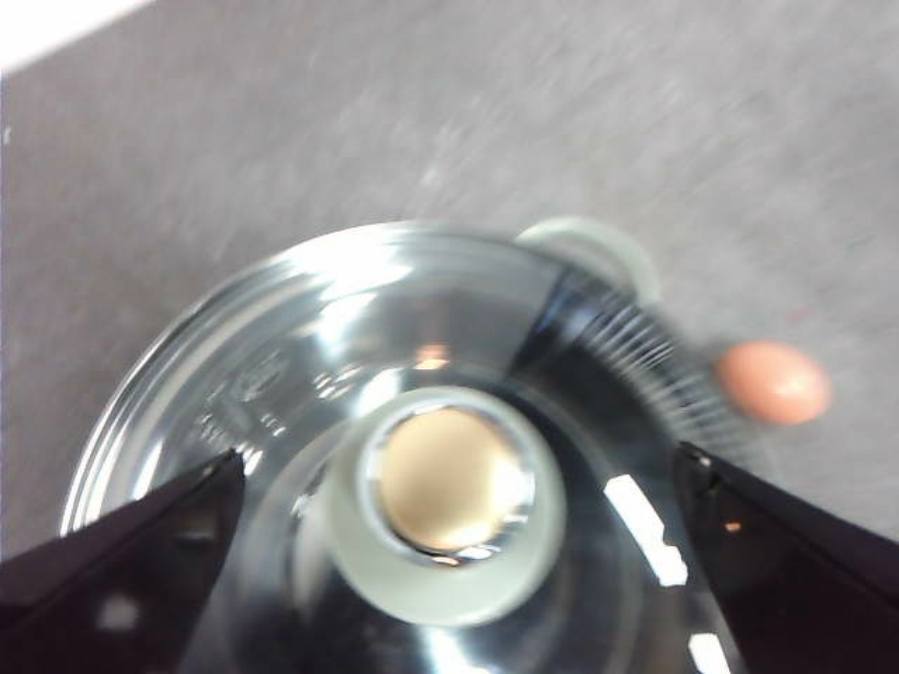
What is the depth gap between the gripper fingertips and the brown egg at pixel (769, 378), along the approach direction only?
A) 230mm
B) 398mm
A)
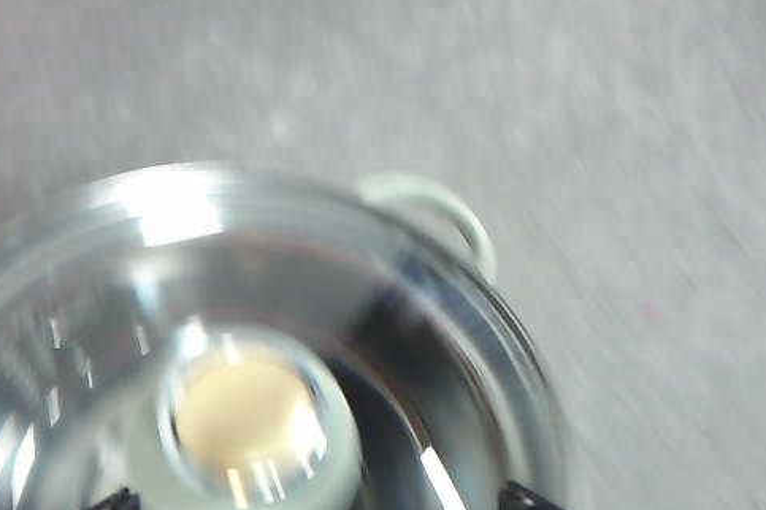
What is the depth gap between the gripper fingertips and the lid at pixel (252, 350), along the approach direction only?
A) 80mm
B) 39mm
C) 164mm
A)
